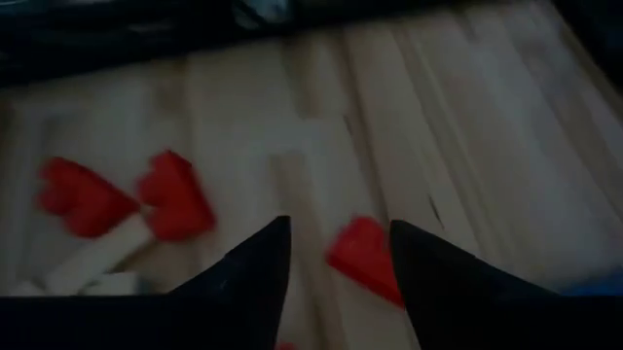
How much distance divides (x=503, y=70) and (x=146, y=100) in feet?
1.14

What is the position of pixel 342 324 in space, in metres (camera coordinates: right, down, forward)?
(0.020, 0.104, 0.221)

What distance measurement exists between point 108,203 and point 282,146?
0.462ft

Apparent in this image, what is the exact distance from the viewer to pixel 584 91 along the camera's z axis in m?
0.29

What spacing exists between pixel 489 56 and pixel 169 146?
1.044 feet

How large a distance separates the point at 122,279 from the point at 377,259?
18.5 centimetres

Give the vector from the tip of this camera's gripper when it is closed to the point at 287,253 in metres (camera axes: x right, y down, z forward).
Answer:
(-0.018, 0.005, -0.013)

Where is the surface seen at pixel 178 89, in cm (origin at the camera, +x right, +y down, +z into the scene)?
(-13.0, -8.4, 30.5)

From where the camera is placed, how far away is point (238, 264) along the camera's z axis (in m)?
0.07

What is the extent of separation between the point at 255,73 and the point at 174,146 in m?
0.10

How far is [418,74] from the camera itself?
12.02 inches

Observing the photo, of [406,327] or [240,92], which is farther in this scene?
[240,92]

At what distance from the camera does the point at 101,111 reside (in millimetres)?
297

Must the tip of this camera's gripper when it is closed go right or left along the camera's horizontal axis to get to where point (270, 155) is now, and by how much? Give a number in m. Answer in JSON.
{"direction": "left", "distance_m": 0.048}

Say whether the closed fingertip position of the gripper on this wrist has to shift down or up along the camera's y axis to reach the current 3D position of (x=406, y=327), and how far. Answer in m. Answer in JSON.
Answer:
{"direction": "down", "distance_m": 0.087}

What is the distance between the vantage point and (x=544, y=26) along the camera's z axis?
0.33 m

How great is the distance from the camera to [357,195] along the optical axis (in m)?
0.26

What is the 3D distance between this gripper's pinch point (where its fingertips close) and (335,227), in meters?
0.14

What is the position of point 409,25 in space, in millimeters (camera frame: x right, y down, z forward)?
(102, -159, 331)

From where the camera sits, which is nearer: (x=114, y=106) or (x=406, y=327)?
(x=406, y=327)

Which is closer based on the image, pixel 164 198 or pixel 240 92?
pixel 164 198

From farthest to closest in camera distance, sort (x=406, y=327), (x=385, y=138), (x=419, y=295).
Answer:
1. (x=385, y=138)
2. (x=406, y=327)
3. (x=419, y=295)

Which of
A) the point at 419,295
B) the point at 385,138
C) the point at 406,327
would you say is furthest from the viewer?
the point at 385,138

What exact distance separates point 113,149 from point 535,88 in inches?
15.46

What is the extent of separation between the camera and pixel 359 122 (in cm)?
28.5

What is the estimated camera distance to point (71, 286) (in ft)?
0.73

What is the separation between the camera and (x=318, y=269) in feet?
0.77
